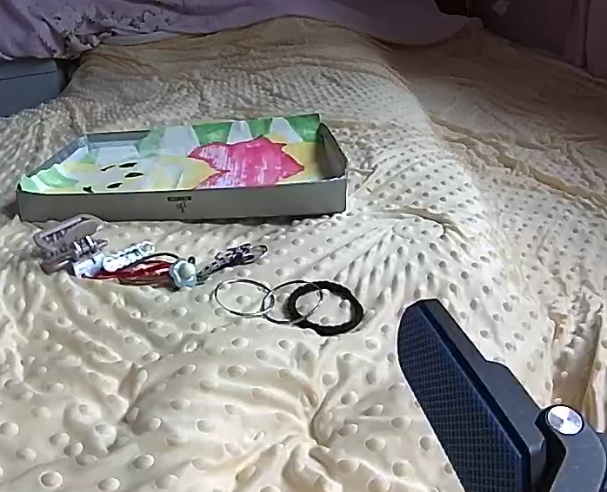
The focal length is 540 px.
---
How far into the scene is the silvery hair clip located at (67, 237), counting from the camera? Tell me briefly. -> It's 0.402 m away.
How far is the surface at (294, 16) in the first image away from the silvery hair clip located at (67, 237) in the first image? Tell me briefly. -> My estimate is 1.229 m.
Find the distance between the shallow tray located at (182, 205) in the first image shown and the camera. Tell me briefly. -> 0.504 m.
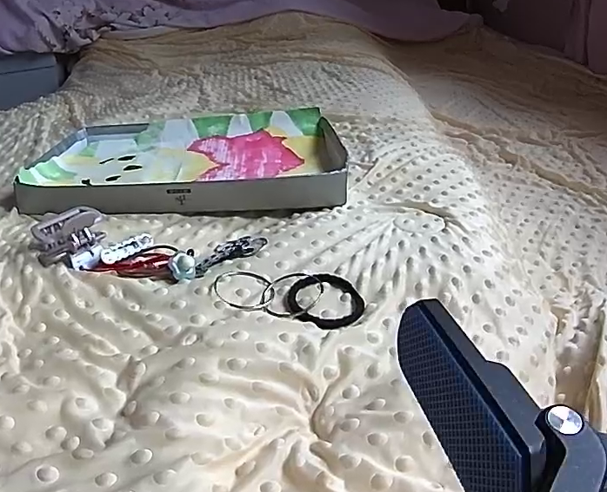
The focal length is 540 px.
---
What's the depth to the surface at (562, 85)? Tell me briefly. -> It's roughly 1.057 m from the lens.
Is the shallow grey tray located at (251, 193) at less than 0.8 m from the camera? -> Yes
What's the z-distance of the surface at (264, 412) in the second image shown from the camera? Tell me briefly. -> 0.293 m or so.
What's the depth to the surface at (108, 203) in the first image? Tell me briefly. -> It's roughly 0.497 m from the lens.
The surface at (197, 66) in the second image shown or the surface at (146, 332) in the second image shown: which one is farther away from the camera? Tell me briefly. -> The surface at (197, 66) in the second image shown, by depth.
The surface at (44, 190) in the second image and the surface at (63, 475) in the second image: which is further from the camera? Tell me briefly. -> The surface at (44, 190) in the second image sits farther back.
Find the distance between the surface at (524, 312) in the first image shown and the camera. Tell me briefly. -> Around 0.400 m.
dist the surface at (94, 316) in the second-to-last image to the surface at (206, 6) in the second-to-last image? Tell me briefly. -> About 1.353 m, straight-line.
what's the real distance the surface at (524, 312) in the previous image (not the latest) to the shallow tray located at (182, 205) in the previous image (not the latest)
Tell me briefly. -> Just about 0.326 m.
